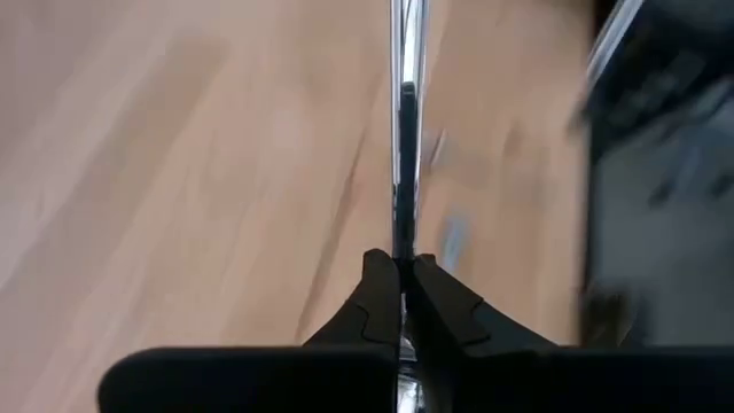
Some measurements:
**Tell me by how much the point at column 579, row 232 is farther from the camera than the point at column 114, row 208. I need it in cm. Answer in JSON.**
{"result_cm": 9.4}

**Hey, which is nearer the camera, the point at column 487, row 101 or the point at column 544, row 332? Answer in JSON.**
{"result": "point at column 544, row 332"}

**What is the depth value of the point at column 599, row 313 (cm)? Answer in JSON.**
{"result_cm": 31.5}

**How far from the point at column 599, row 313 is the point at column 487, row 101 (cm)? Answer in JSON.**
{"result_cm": 22.7}

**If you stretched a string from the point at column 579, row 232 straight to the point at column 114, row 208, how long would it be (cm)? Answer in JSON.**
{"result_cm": 40.0}

